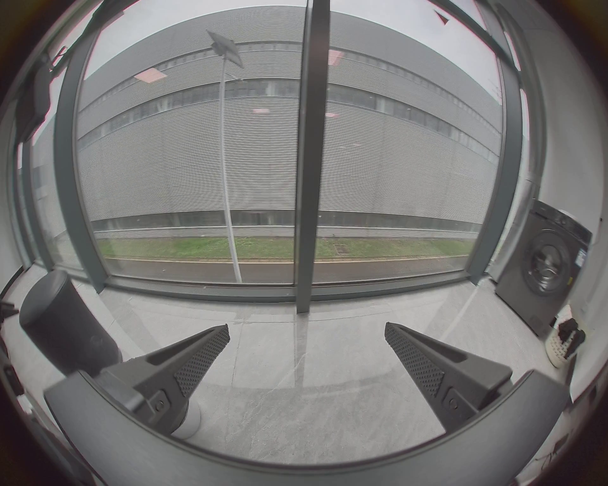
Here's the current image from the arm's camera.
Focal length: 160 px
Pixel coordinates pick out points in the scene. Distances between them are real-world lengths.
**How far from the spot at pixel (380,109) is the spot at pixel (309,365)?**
1.07 meters

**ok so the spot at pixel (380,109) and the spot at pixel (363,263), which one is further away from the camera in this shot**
the spot at pixel (363,263)

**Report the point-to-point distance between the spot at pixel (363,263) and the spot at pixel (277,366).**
0.66 meters

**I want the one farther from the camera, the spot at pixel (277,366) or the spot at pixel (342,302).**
the spot at pixel (342,302)

